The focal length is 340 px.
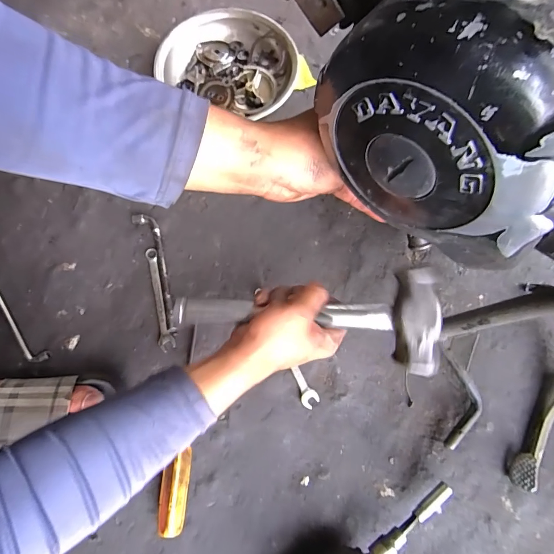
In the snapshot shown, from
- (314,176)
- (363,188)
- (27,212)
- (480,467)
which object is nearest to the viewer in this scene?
(363,188)

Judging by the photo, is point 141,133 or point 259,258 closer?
point 141,133

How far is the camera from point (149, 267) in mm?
460

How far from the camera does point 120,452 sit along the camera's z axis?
0.849 ft

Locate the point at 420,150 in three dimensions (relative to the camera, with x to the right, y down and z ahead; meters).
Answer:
(0.063, -0.056, 0.155)

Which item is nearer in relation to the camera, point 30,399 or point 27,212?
point 30,399

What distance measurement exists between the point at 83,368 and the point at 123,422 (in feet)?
0.663

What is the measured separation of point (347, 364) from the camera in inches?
17.31

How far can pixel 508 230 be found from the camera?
6.42 inches

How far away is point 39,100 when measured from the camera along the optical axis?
194mm

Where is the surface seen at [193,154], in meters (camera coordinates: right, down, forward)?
(-0.057, -0.083, 0.231)

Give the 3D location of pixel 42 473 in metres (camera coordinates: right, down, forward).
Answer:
(-0.169, 0.142, 0.243)

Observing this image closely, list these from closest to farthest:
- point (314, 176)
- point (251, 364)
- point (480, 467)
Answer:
point (314, 176)
point (251, 364)
point (480, 467)

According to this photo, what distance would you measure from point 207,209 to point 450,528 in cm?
49.1

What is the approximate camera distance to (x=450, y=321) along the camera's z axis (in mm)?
391

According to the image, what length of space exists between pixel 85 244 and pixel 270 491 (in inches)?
15.72

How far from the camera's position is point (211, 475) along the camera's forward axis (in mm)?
397

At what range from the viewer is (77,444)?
25.6 centimetres

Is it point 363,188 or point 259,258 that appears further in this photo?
point 259,258

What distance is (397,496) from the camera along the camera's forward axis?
40.2cm

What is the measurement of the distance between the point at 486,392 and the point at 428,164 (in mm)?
390

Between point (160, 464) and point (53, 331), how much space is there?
265mm

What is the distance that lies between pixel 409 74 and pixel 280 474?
0.413m
